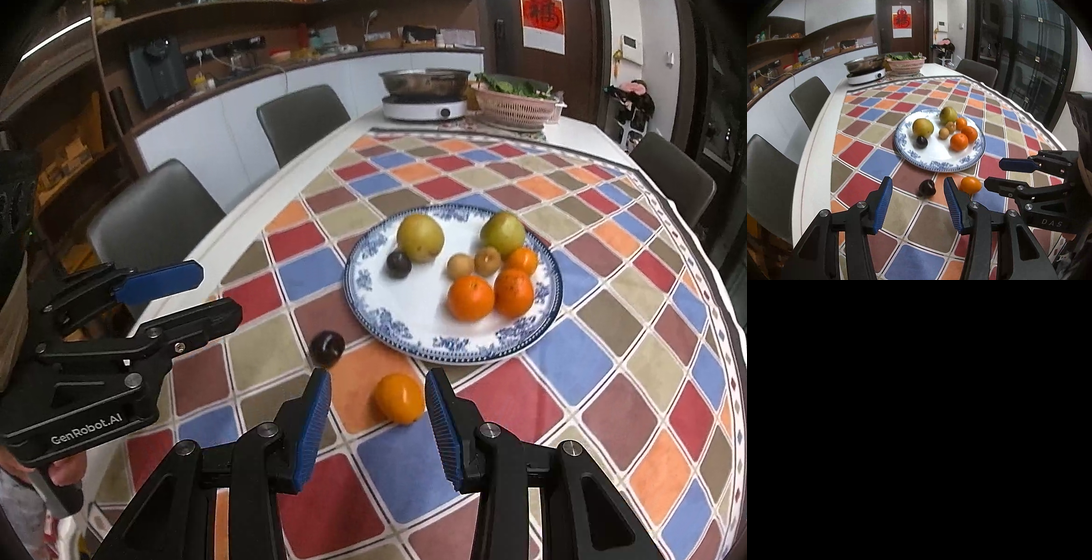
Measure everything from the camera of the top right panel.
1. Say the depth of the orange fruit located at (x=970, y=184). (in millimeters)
199mm
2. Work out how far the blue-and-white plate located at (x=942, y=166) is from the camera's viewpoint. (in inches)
9.6in
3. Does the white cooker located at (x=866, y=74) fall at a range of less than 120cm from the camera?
yes
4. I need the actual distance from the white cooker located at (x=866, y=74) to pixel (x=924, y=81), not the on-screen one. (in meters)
0.316m
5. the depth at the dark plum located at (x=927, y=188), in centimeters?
20.2cm
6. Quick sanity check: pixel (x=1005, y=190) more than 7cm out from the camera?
yes
